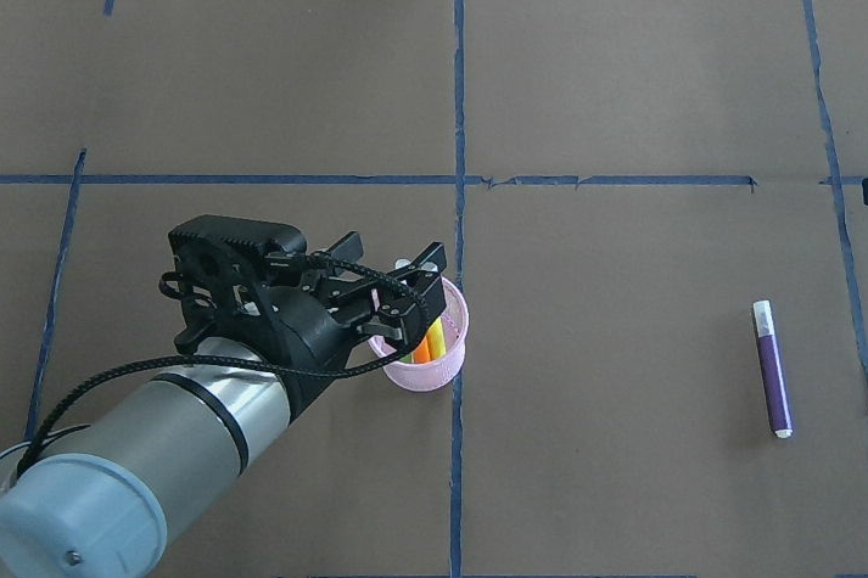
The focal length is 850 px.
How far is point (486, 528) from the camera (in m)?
0.774
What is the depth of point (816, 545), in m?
0.771
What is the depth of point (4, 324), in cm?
83.4
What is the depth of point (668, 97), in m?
0.938
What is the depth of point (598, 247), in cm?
87.3
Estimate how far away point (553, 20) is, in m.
0.975
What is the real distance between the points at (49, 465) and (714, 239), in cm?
66.1
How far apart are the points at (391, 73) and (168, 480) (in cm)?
61.0
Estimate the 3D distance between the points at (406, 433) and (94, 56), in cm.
55.0
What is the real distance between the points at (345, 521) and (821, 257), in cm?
53.9
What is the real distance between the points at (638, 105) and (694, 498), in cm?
42.1
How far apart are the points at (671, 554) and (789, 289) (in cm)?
29.1
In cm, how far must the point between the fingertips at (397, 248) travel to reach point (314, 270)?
7.7
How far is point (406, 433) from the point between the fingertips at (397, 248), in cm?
22.2
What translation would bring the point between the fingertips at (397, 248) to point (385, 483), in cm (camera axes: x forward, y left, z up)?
12.7, 2.3, -21.2
